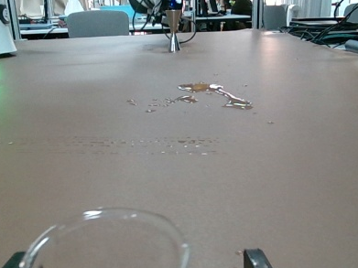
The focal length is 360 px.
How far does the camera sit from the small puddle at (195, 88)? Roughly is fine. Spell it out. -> fifty-eight centimetres
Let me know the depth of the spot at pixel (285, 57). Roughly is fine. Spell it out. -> eighty-six centimetres
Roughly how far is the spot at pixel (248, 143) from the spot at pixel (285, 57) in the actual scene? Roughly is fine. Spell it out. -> fifty-eight centimetres
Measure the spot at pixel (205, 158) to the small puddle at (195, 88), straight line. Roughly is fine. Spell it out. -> twenty-eight centimetres
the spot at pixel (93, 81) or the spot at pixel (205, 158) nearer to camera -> the spot at pixel (205, 158)
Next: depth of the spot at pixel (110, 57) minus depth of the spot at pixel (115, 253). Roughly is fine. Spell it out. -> seventy-six centimetres
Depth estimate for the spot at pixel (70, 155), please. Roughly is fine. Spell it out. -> thirty-three centimetres
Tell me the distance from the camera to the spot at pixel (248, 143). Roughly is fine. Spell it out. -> thirty-five centimetres
